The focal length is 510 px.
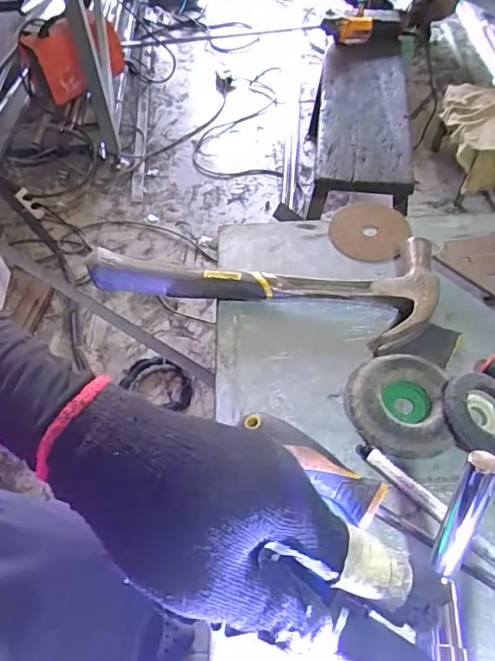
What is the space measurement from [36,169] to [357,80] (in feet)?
4.348

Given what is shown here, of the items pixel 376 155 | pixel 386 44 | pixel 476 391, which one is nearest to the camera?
pixel 476 391

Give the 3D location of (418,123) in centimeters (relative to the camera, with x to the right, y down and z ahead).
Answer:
(74.3, -89.8, 220.4)

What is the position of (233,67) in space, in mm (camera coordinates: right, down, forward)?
(-67, -1291, 2498)

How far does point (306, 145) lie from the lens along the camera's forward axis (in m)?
2.155

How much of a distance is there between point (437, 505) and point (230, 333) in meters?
0.216

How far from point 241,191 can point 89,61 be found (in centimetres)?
71.8

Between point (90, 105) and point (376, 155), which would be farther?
point (90, 105)

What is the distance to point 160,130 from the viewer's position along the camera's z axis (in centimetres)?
231.9

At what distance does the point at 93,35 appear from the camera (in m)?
1.769

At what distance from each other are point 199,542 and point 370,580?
0.083 meters

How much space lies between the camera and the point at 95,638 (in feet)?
1.671

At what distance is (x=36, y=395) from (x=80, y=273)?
1608 mm

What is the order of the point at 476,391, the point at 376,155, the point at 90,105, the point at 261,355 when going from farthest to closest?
1. the point at 90,105
2. the point at 376,155
3. the point at 261,355
4. the point at 476,391

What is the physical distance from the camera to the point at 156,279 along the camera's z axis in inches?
18.50

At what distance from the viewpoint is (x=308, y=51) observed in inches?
96.15

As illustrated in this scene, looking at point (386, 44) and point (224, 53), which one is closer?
point (386, 44)

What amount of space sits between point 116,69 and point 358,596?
2.295 metres

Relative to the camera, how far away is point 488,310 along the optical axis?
0.467 m

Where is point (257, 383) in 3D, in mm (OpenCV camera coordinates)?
(9, 45, 430)

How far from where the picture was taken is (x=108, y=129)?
2015 millimetres

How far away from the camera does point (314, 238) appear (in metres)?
0.524

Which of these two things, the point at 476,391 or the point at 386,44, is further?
the point at 386,44
